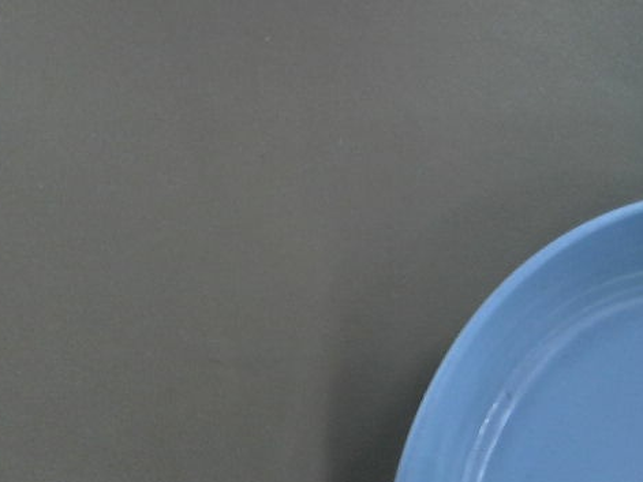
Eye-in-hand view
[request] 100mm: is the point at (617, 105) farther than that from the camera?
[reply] yes
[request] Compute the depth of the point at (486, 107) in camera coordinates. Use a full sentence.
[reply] Relative to the camera, the point at (486, 107) sits at a depth of 197mm.
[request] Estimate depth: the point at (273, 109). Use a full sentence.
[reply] The camera depth at the point at (273, 109) is 191mm.
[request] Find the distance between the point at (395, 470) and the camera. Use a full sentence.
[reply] Measured from the camera, the point at (395, 470) is 175mm away.
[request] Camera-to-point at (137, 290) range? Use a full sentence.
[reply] The camera's distance to the point at (137, 290) comes out to 178mm.
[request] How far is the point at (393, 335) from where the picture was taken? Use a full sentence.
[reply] Measured from the camera, the point at (393, 335) is 182mm away.
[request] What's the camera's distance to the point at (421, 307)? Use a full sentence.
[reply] Measured from the camera, the point at (421, 307) is 184mm away.
